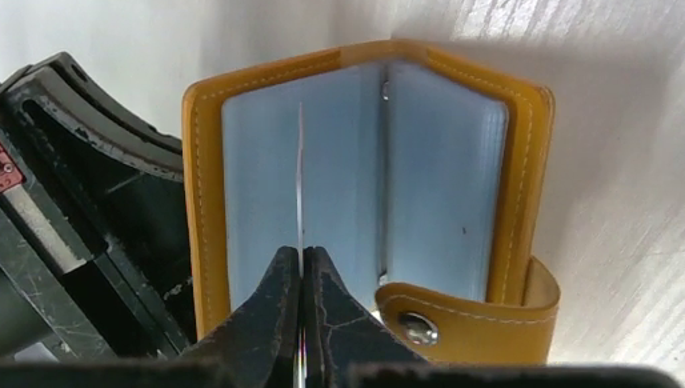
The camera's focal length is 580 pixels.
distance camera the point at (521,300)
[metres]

0.159

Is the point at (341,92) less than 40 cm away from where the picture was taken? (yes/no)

Yes

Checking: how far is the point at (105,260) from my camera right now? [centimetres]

16.7

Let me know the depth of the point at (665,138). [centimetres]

15.3

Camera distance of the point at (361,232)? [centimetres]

17.1

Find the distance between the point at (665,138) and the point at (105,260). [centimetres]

15.8

